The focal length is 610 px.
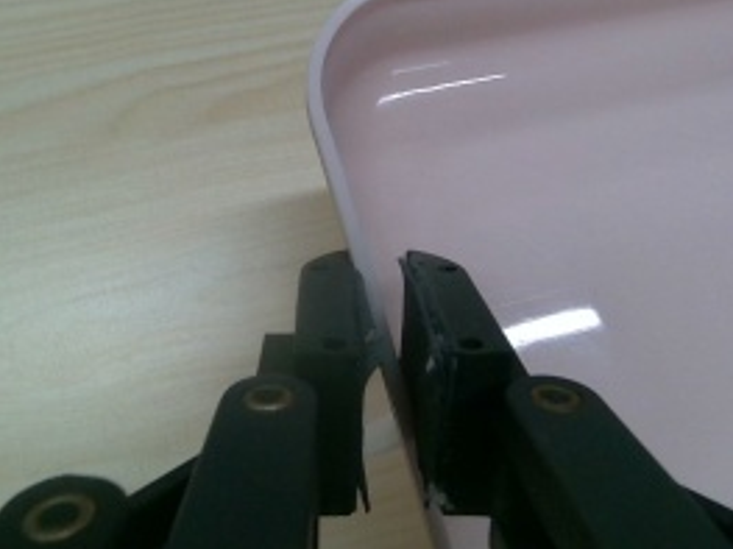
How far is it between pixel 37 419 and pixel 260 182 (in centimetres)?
10.5

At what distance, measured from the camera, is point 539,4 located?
164 mm

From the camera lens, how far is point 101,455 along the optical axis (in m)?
0.18

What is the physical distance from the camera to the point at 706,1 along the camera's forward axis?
0.18 m

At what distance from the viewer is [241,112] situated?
209mm

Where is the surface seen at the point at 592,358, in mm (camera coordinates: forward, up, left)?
(161, -22, -58)

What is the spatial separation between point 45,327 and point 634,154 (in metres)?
0.18

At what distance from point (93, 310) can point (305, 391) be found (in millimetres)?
141

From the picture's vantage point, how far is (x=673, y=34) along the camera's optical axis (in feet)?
0.60

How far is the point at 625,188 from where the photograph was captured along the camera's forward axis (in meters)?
0.17

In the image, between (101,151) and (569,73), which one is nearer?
(569,73)

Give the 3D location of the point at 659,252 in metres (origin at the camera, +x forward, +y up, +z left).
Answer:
(0.171, 0.006, -0.079)

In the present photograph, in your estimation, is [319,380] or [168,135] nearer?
[319,380]

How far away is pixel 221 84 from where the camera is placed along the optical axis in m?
0.21

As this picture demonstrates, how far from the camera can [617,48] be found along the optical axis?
0.18 metres

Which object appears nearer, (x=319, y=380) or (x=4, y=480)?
(x=319, y=380)

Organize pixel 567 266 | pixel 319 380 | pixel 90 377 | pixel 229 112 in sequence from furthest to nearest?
pixel 229 112 → pixel 90 377 → pixel 567 266 → pixel 319 380

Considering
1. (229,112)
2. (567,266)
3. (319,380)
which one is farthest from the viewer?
(229,112)

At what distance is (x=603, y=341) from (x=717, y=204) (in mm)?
54

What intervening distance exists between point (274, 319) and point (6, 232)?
92mm

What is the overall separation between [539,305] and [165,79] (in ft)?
0.47

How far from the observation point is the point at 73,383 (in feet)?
0.61

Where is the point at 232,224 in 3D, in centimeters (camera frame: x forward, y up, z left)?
(20.3, 1.7, 4.6)
